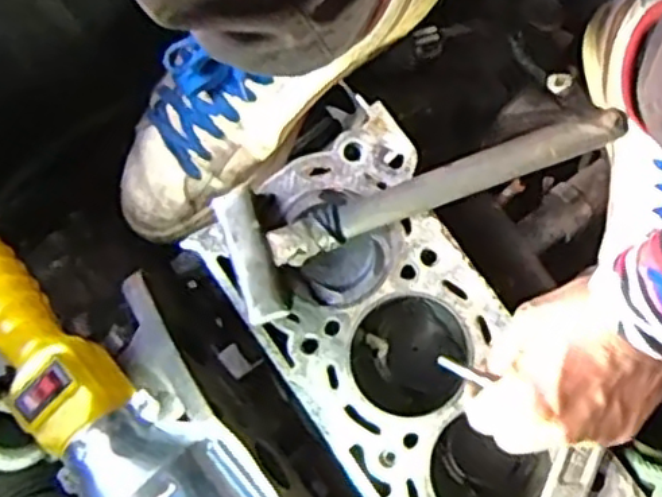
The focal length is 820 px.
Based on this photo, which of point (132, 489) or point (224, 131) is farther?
point (224, 131)

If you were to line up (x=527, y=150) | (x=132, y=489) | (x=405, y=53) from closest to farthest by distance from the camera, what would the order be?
1. (x=132, y=489)
2. (x=527, y=150)
3. (x=405, y=53)

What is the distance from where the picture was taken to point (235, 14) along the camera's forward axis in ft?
1.38

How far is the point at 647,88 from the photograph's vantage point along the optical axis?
47.7cm

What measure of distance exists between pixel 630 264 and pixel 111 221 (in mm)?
366

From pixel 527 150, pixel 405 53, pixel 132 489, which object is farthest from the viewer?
pixel 405 53

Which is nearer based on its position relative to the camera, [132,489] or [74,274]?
[132,489]

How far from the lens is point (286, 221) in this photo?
0.53 metres

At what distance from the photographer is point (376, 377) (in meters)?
0.61

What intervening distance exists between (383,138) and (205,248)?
135 millimetres

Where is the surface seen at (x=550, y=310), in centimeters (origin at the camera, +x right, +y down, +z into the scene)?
(11.9, 3.3, 43.1)

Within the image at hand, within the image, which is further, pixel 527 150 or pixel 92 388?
pixel 527 150

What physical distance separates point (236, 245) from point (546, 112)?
0.25 m

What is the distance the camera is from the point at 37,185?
598mm

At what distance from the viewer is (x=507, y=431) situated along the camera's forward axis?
0.45 meters

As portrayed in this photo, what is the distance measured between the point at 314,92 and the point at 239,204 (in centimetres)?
8.5

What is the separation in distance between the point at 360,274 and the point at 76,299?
0.20 metres

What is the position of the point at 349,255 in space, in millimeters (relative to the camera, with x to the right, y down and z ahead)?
(13, 4, 525)

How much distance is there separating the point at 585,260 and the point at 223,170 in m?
0.27

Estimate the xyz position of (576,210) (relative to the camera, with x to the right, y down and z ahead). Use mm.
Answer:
(181, -28, 584)

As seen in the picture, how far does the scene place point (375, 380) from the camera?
60.6 centimetres

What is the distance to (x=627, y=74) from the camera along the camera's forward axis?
19.78 inches

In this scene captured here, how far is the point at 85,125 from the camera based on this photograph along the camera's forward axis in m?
0.61
